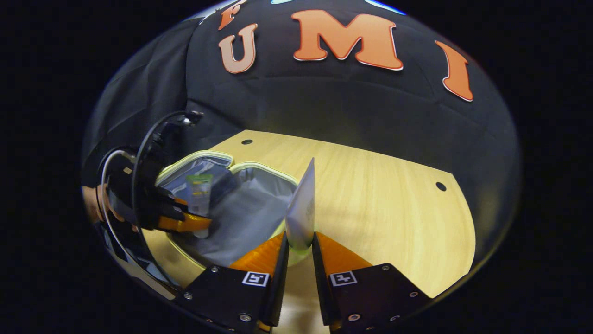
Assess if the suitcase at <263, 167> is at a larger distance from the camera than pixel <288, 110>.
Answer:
no
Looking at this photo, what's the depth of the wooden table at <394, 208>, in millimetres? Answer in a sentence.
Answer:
The estimated depth of the wooden table at <394, 208> from the camera is 323 mm.
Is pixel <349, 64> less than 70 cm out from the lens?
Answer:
yes
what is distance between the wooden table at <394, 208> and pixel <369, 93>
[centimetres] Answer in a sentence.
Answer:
The segment joining the wooden table at <394, 208> and pixel <369, 93> has a length of 40.6 cm.
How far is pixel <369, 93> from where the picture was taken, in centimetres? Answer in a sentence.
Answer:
Measured from the camera, pixel <369, 93> is 37.9 cm away.
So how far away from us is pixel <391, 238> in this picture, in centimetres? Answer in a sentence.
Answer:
Seen from the camera, pixel <391, 238> lies at a depth of 25.4 cm.
